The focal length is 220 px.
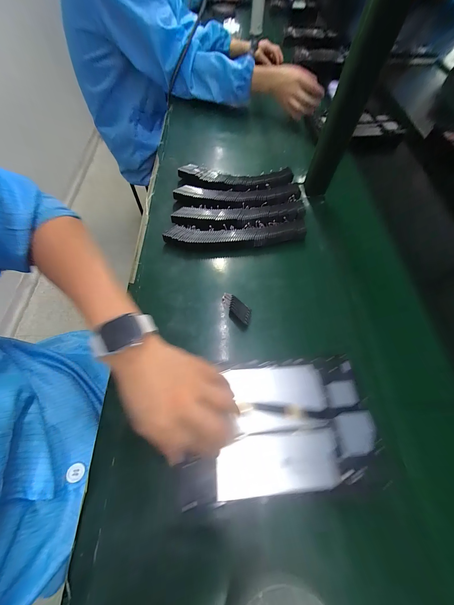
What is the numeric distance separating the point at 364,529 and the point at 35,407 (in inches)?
23.69

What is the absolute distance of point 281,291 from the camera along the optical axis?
0.39m

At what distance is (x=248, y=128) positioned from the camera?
22.61 inches

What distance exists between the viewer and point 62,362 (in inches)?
13.47

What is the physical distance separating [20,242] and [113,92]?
30.38 inches

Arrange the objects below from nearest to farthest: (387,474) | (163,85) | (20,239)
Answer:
(20,239) → (387,474) → (163,85)

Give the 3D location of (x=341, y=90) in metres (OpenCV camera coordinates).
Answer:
(0.193, -0.357, 0.363)

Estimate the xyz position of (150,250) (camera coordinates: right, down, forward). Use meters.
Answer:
(-0.142, -0.097, 0.399)

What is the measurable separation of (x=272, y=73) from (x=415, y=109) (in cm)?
140.2

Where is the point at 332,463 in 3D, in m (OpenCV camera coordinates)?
(0.123, 0.189, 0.252)

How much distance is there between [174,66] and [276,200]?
570mm

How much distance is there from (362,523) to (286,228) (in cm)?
59.5

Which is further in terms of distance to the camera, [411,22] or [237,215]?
[411,22]

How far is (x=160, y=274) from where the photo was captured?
38.6cm

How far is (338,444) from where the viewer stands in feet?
0.86

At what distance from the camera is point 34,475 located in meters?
0.23

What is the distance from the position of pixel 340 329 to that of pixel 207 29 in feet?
3.45

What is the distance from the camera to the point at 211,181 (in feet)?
1.52

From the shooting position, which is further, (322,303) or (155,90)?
(155,90)

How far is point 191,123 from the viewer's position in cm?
63.9

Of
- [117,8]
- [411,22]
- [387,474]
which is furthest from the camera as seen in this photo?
[411,22]

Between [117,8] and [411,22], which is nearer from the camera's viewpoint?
[117,8]

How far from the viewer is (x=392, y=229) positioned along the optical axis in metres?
0.76
